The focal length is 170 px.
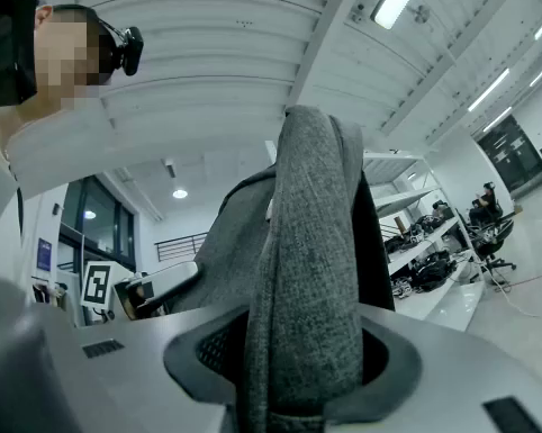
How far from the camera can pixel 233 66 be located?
1167mm

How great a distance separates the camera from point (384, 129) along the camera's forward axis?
2297 mm

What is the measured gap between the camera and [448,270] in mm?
977

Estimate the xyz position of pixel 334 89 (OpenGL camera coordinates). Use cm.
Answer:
(68.7, 146.0, -156.2)

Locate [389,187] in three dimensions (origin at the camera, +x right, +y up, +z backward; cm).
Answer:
(158.4, 38.9, -192.6)

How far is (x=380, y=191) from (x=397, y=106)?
58.98 inches

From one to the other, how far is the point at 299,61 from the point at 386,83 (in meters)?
1.26

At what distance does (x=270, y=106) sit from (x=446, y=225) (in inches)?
86.09

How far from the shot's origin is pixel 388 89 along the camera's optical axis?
158.8 cm

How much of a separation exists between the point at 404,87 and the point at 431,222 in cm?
191.2

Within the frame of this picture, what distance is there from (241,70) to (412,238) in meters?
2.06

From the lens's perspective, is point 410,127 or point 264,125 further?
point 410,127

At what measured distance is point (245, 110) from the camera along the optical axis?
5.350 ft

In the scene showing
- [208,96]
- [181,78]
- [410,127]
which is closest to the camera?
[181,78]

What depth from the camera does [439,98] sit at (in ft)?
5.27

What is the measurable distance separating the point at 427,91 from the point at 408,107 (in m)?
0.38

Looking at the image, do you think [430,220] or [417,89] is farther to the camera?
[417,89]

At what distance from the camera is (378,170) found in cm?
149.0

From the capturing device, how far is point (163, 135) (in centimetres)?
157.5

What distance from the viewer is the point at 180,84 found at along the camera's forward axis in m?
1.18

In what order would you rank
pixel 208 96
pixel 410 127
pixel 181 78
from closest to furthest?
pixel 181 78 < pixel 208 96 < pixel 410 127

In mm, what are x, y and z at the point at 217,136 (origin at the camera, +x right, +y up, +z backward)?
(-640, 919, -1853)

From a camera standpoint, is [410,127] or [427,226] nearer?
[427,226]
